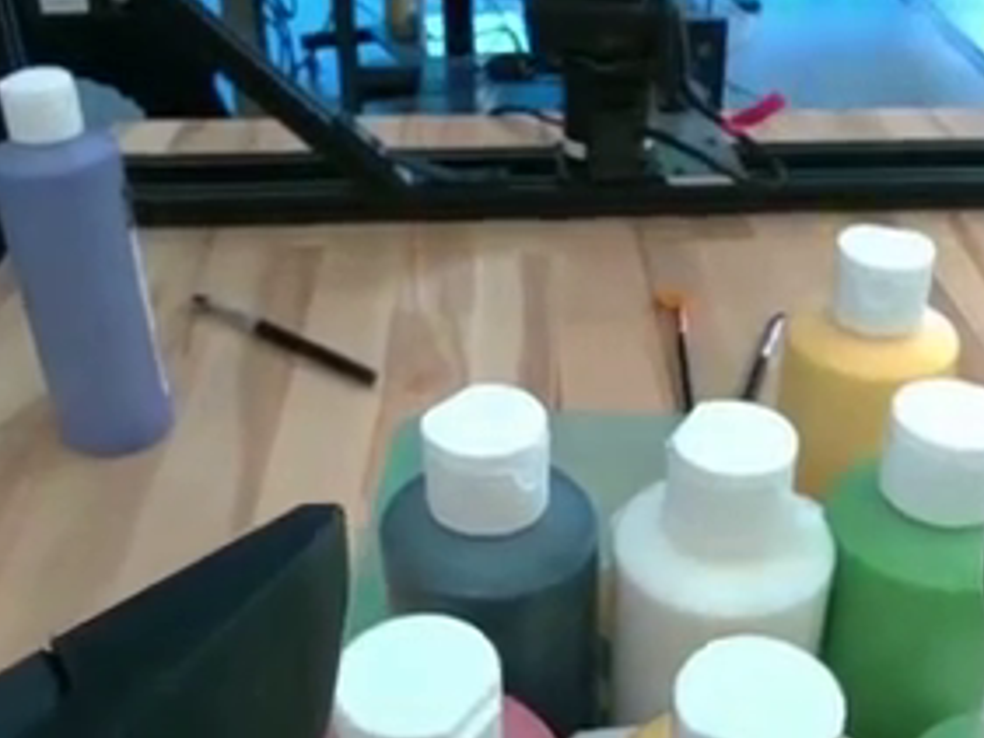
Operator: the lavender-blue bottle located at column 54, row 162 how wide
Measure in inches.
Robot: Best guess: 1.8 in.
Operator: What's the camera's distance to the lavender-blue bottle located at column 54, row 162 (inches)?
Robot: 17.0 in, roughly.
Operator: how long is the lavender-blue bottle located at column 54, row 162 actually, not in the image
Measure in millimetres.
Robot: It comes to about 167 mm.
